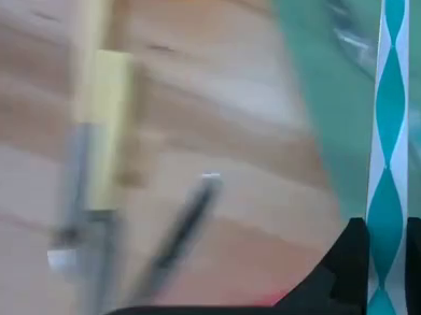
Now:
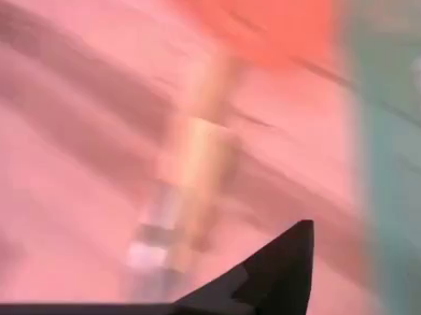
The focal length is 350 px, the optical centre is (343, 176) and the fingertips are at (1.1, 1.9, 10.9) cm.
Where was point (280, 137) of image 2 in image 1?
[190, 61]
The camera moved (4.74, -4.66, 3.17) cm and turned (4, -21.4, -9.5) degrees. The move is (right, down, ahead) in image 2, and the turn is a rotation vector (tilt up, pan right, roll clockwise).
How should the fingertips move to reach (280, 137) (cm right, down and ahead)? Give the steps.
In image 1: (190, 61)
Lens distortion: small
With the camera's turn undone = (190, 61) rotated by (-4, 21.4, 9.5) degrees = (347, 84)
Shift in x = 347 - 280 = 67 px
Pixels from centre = 347 - 343 = 4 px
Depth = (focal length * move right - pixels from centre * move ahead) / shift = (350 * 4.74 - 4 * 3.17) / 67 = (1659 - 12.68) / 67 = 1646.32 / 67 = 24.6 cm
Right of the camera = (x - centre x) * depth / focal length = (280 - 343) * 24.6 / 350 = -4.4 cm
Down from the camera = (y - centre y) * depth / focal length = (137 - 176) * 24.6 / 350 = -2.7 cm
From the fingertips = (right, down, depth) - fingertips = (-4.4, -2.7, 24.6) - (1.1, 1.9, 10.9) = (-5.5, -4.6, 13.7) cm
Between the fingers? no
